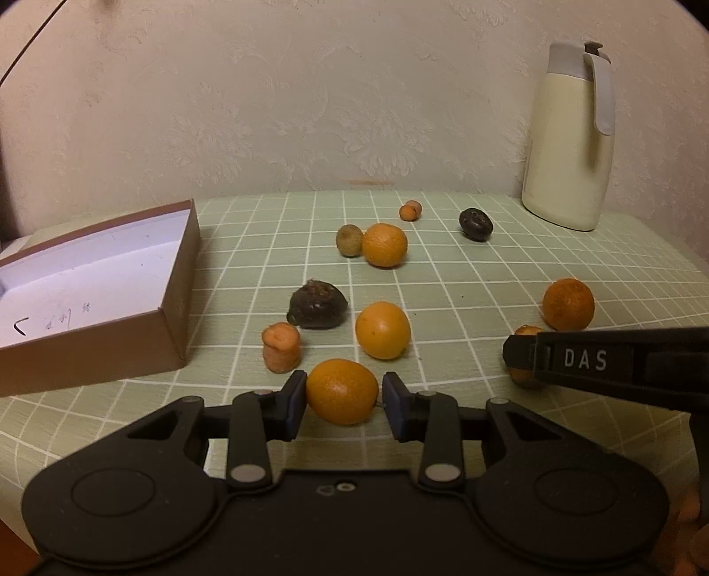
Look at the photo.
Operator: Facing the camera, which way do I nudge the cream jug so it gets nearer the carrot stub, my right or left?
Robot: Right
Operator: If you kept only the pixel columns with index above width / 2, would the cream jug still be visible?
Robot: Yes
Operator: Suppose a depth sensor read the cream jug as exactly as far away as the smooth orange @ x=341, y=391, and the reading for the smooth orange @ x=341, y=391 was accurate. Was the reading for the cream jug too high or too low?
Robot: Too low
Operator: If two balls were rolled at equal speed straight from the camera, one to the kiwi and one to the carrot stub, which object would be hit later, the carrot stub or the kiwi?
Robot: The kiwi
